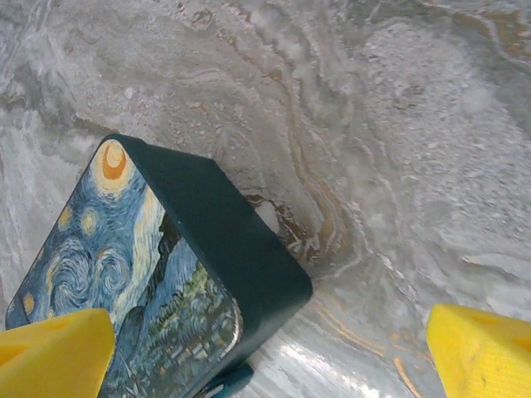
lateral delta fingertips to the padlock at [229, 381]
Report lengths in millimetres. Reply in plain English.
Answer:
The TCP must translate sideways to align with the padlock at [229, 381], by 23 mm left.
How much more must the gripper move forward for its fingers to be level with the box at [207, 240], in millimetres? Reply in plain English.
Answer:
Looking down the gripper's axis, the fingertips are behind the box at [207, 240] by 54 mm.
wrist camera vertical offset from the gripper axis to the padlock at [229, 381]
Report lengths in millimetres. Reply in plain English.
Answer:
Measured in the wrist cam image, the padlock at [229, 381]'s vertical distance from the end effector's aim line is 107 mm down.
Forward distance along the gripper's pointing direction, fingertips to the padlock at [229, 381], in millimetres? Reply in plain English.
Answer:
Looking down the gripper's axis, the fingertips are behind the padlock at [229, 381] by 57 mm.
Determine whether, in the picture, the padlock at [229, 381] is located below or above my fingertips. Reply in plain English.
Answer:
The padlock at [229, 381] appears below the fingertips in the picture.
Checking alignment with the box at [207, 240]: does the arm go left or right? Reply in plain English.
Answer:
Aligning the TCP with the box at [207, 240] requires a shift to the left.
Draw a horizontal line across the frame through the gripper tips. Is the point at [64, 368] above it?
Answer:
No.
